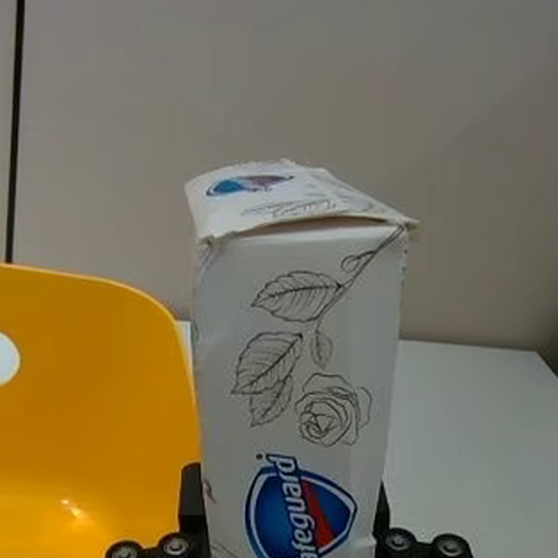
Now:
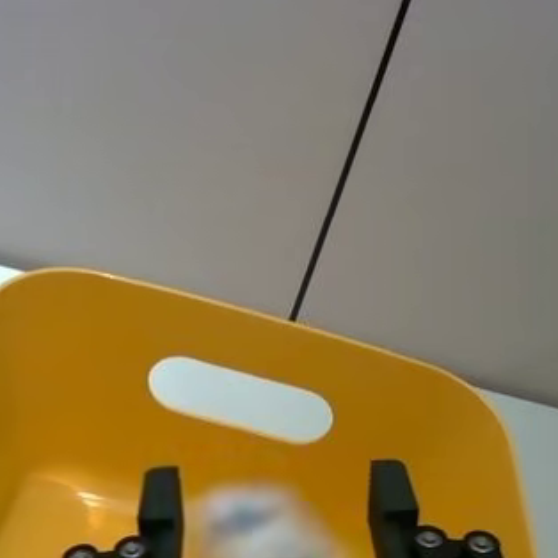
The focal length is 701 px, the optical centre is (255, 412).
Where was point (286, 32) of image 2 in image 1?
out of view
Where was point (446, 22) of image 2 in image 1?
out of view
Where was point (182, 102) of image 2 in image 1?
out of view
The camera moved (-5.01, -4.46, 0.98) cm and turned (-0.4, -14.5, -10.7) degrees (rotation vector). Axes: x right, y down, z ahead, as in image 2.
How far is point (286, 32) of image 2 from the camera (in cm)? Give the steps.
Same point in image 1: out of view, so can't triangulate
Estimated depth ≈ 33.7 cm
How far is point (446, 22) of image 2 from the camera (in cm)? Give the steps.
Same point in image 1: out of view, so can't triangulate
Estimated depth ≈ 32.8 cm
